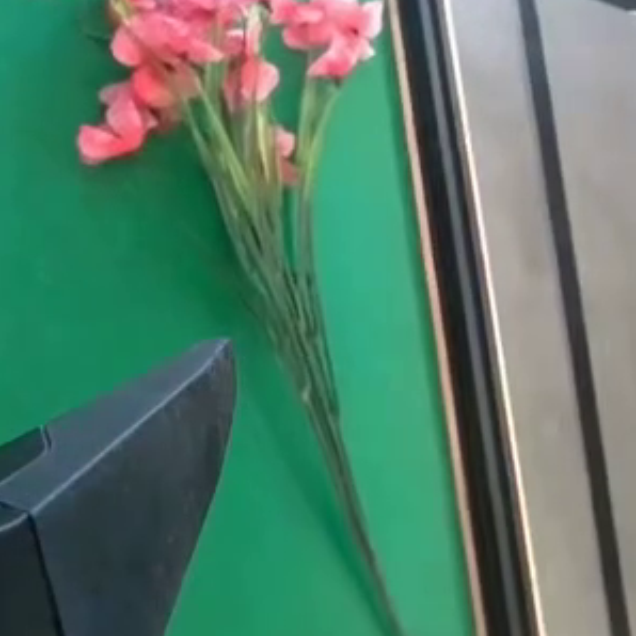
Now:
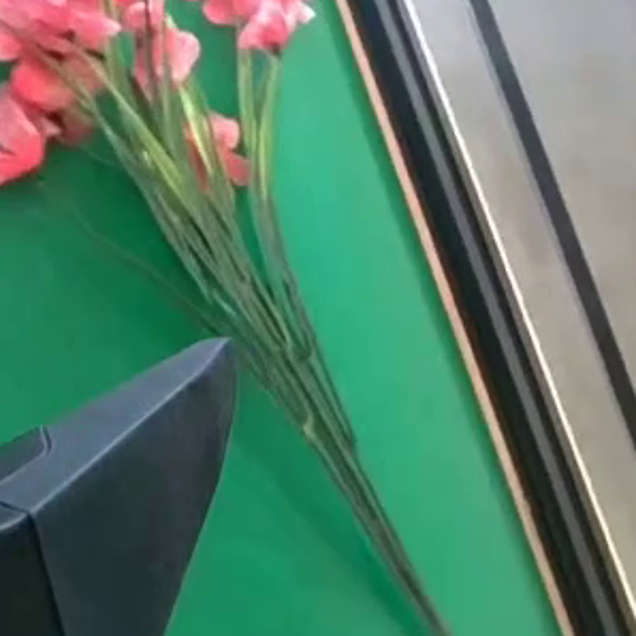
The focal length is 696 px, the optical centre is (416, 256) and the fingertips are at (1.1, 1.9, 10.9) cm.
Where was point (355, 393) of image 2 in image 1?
[344, 375]
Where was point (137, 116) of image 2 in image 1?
[220, 124]
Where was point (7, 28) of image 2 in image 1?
[137, 41]
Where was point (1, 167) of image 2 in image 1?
[110, 147]
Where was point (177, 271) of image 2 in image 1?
[229, 254]
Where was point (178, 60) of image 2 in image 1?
[260, 86]
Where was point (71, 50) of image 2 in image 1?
[180, 64]
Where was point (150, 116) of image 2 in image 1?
[229, 126]
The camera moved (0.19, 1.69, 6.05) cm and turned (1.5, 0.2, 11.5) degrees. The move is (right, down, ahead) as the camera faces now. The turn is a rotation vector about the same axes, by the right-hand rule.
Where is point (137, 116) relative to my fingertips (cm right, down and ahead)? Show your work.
Same point in image 1: (220, 124)
Lens distortion: small
Without the rotation = (220, 124) rotated by (-1.5, -0.2, -11.5) degrees = (198, 184)
Shift in y = 184 - 116 = 68 px
Pixels from centre = 184 - 256 = -72 px
Depth = (focal length · move down - pixels from centre · move ahead) / shift = (696 · 1.69 - (-72) · 6.05) / 68 = (1176.24 - (-435.6)) / 68 = 1611.84 / 68 = 23.7 cm
Right of the camera = (x - centre x) · depth / focal length = (137 - 416) · 23.7 / 696 = -9.5 cm
Down from the camera = (y - centre y) · depth / focal length = (116 - 256) · 23.7 / 696 = -4.8 cm
From the fingertips = (right, down, depth) - fingertips = (-9.5, -4.8, 23.7) - (1.1, 1.9, 10.9) = (-10.6, -6.7, 12.8) cm
Between the fingers? no
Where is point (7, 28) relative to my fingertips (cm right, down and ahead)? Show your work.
Same point in image 1: (137, 41)
Lens distortion: small
Without the rotation = (137, 41) rotated by (-1.5, -0.2, -11.5) degrees = (101, 120)
Shift in x = 101 - 7 = 94 px
Pixels from centre = 101 - 416 = -315 px
Depth = (focal length · move right - pixels from centre · move ahead) / shift = (696 · 0.19 - (-315) · 6.05) / 94 = (132.24 - (-1905.75)) / 94 = 2037.99 / 94 = 21.7 cm
Right of the camera ≈ -12.9 cm
Down from the camera ≈ -7.2 cm
From the fingertips = (right, down, depth) - fingertips = (-12.9, -7.2, 21.7) - (1.1, 1.9, 10.9) = (-14.0, -9.1, 10.8) cm
Between the fingers? no
